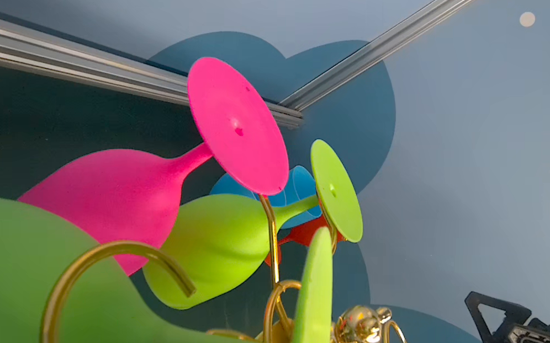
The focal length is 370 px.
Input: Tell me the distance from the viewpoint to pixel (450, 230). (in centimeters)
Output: 75.7 cm
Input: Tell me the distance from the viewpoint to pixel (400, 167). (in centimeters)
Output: 80.2 cm
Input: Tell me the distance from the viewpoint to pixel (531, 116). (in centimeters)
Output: 68.1 cm
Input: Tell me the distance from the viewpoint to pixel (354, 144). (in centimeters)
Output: 85.1 cm
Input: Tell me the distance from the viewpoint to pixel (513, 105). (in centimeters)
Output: 69.4 cm
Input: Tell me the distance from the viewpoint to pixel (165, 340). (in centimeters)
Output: 9.9 cm
